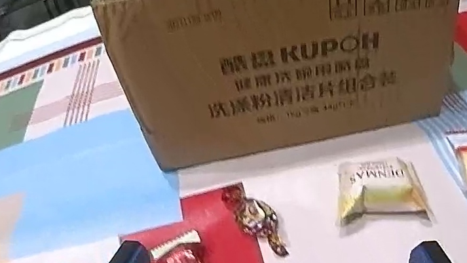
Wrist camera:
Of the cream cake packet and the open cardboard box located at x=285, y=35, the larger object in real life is the open cardboard box.
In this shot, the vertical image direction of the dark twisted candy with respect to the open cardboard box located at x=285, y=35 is down.
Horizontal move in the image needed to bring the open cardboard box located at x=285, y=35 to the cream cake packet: right.
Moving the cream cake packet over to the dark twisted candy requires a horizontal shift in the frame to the left.
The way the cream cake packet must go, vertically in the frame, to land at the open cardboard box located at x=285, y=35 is up.
